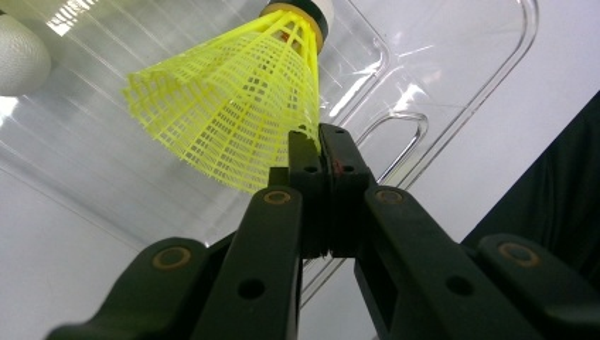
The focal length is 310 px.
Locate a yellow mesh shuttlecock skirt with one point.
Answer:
(234, 106)

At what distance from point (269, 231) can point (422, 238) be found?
3.2 cm

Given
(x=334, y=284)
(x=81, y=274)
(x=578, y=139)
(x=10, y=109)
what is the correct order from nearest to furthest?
(x=10, y=109) → (x=81, y=274) → (x=334, y=284) → (x=578, y=139)

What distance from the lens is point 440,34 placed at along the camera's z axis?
0.157 m

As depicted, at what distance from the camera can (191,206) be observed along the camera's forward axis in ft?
0.489

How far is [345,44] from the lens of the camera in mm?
147

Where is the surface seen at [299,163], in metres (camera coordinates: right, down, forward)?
(0.000, -0.002, 0.091)

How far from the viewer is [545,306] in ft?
0.160

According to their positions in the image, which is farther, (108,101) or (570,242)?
(570,242)

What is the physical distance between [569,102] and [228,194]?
20.8 cm

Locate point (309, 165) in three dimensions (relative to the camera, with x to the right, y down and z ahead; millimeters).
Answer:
(3, -2, 90)

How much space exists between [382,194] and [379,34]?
10.1 cm

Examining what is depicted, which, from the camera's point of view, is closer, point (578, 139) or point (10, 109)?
point (10, 109)

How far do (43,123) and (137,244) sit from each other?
0.215 ft

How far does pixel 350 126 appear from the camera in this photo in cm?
15.7

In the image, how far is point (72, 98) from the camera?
127 millimetres

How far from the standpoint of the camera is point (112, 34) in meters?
0.125

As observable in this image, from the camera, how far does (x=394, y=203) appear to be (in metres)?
0.077
